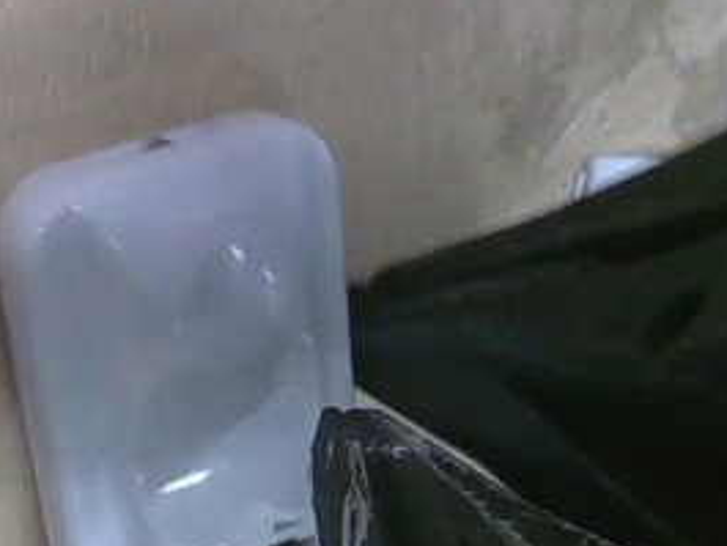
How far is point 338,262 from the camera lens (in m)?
0.172

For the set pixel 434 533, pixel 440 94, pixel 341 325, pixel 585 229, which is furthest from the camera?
pixel 440 94

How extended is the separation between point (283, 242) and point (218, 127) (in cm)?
1.8

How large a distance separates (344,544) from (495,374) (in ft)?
0.104

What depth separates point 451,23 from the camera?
0.192m

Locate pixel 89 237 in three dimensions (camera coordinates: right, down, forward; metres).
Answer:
(-0.035, -0.005, 0.150)

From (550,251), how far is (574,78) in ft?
0.218

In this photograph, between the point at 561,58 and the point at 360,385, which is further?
the point at 561,58

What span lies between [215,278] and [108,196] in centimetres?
1.9

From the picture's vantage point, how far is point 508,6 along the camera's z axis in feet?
0.651

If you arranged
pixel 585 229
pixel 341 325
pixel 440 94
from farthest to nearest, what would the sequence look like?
pixel 440 94
pixel 341 325
pixel 585 229

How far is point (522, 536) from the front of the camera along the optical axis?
0.109 m

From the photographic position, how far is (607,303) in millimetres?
135

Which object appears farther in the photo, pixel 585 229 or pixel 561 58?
pixel 561 58

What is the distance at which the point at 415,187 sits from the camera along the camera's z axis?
0.648 ft

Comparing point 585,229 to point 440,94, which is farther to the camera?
point 440,94

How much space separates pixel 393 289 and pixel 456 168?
0.110 ft

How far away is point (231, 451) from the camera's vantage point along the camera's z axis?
169 mm

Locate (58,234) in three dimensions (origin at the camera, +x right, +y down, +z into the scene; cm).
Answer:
(-3.9, -0.5, 14.8)

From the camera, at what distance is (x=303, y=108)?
18.0cm

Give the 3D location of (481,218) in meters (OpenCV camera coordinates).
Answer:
(0.018, -0.009, 0.208)

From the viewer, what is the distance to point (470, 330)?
0.503 feet
